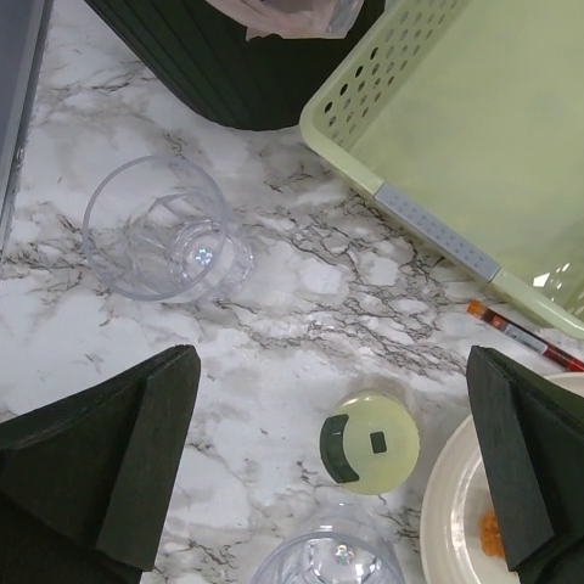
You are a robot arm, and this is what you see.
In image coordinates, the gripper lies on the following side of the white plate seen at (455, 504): left.
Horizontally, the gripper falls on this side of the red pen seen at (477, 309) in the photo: left
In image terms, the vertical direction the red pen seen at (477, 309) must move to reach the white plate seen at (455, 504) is down.
